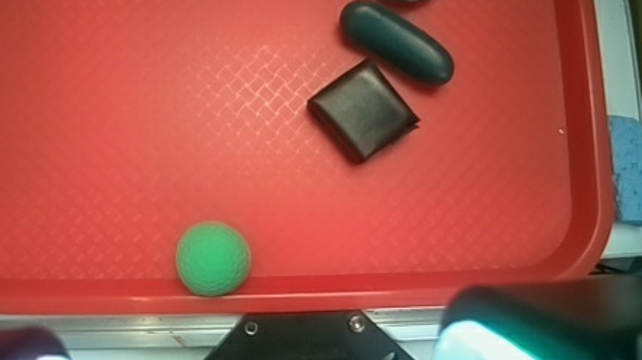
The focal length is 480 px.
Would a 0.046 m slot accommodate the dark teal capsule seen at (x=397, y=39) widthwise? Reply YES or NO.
YES.

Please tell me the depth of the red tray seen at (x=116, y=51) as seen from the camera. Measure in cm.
28.9 cm or so.

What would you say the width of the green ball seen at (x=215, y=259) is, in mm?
It's about 40 mm across.

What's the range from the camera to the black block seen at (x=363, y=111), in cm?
About 26.8 cm.

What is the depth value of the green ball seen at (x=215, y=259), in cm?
Somewhere near 24.8 cm.

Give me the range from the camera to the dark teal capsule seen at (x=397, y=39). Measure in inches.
Around 10.7 in.

